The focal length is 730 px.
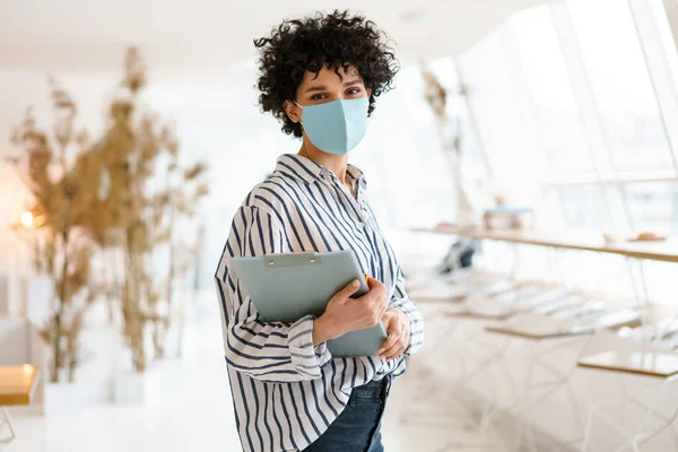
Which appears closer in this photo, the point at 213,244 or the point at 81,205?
the point at 81,205

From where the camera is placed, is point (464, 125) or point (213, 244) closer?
point (464, 125)

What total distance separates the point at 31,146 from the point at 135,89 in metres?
1.53

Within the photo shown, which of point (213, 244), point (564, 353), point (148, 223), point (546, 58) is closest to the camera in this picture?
point (564, 353)

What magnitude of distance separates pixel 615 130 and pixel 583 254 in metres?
0.81

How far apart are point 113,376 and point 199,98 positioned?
4.93 meters

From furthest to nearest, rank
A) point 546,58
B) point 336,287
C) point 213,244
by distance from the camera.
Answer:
1. point 213,244
2. point 546,58
3. point 336,287

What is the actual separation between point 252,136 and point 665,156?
330 inches

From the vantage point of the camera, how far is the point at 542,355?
4449 millimetres

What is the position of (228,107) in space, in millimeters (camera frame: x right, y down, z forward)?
(-1646, -1764, 10953)

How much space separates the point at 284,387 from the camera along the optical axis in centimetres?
126

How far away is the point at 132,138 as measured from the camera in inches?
221

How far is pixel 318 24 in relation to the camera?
1409 millimetres

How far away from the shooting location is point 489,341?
17.6ft

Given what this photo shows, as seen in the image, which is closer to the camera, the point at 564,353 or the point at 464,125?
the point at 564,353

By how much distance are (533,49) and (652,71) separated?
145 cm

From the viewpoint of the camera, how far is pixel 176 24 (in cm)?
495

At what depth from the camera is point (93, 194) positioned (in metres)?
5.84

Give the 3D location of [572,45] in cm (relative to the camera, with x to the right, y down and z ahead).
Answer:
(151, -116, 473)

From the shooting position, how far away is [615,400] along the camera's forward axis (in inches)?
149

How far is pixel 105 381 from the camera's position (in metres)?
5.44

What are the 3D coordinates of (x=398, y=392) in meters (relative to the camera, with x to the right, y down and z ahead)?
(0.45, 1.28, 5.61)

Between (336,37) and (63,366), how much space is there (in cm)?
463
